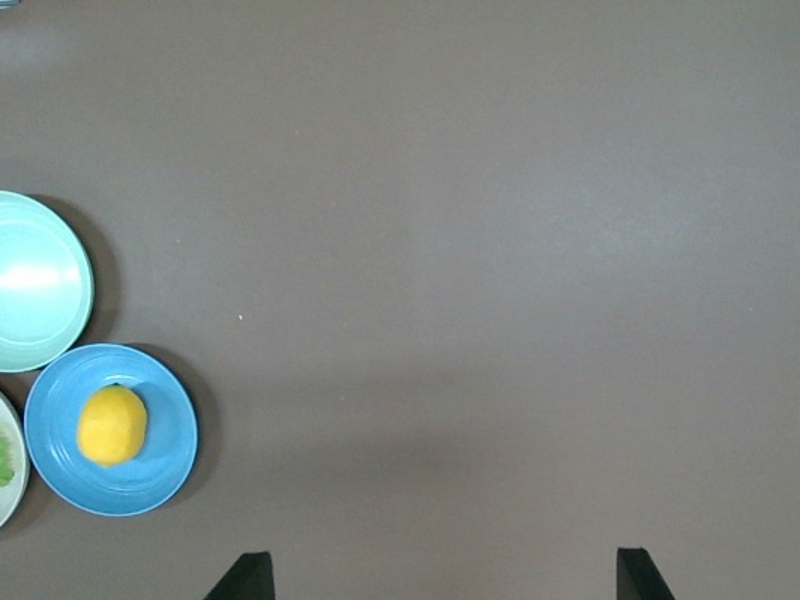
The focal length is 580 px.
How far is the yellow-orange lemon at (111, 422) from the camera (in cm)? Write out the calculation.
Physical size ≈ 8.6 cm
Endpoints: (111, 386), (111, 465)
Apparent size = 465 − 386 = 79 px
Depth = focal length × physical size ÷ apparent size = 580 × 8.6 ÷ 79 = 63.1 cm
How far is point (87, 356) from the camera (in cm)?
64.7
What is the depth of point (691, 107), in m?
0.60
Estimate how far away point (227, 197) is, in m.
0.63
